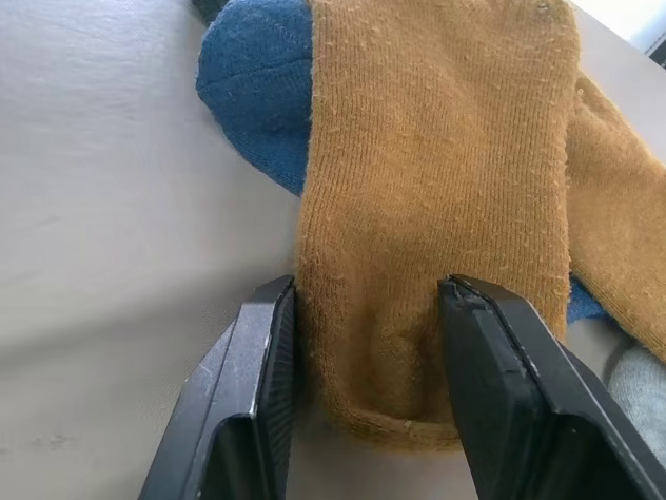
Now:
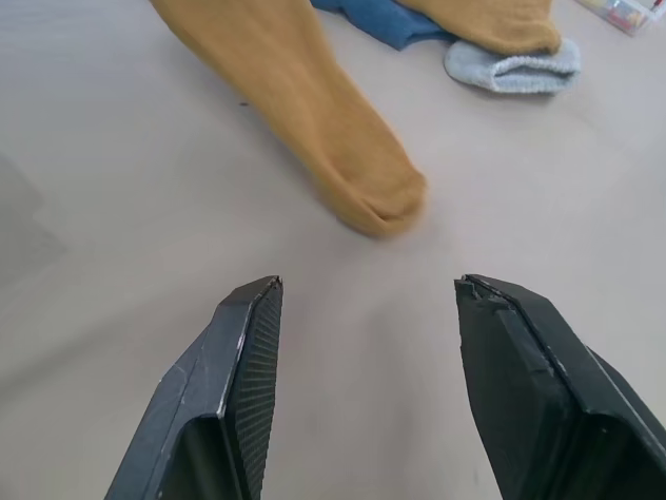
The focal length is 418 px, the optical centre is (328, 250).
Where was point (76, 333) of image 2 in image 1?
out of view
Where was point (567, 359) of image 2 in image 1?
on the gripper
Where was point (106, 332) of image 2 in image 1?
out of view
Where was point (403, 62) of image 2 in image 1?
hidden
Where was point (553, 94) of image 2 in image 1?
out of view
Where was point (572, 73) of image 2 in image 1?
out of view
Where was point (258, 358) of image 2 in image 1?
on the gripper
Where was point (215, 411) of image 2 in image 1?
on the gripper
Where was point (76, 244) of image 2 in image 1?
out of view
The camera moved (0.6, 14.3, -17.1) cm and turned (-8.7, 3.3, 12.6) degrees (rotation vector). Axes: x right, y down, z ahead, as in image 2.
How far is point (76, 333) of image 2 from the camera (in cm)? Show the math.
Same point in image 1: out of view, so can't triangulate
Estimated depth: about 13.1 cm
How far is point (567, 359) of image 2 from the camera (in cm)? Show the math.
Same point in image 1: it moves with the camera, so can't triangulate
Estimated depth: about 6.3 cm
